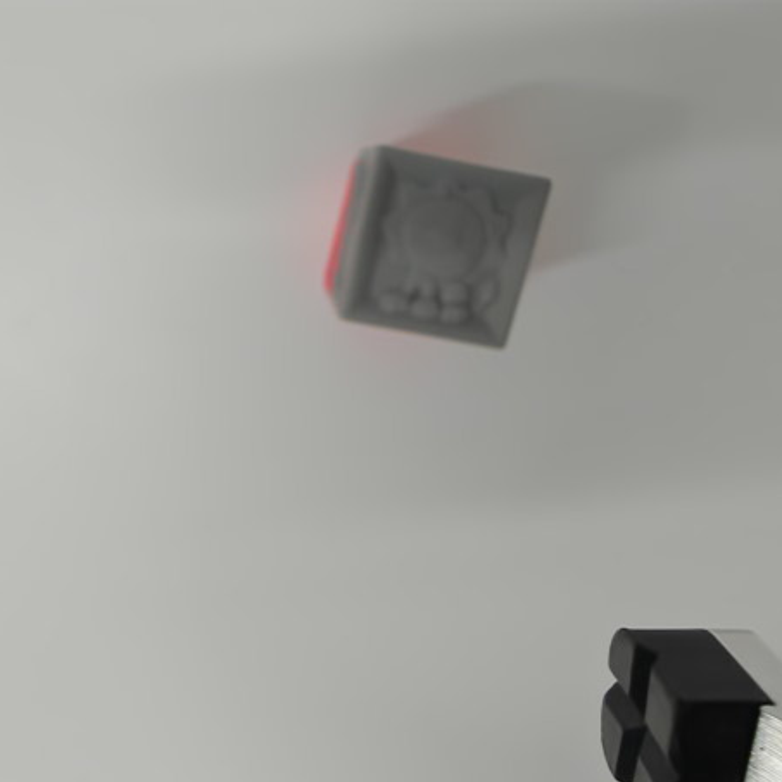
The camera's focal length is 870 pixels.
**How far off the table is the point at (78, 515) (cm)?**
It's 0.0cm up.

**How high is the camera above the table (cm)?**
The camera is at 38.3cm.

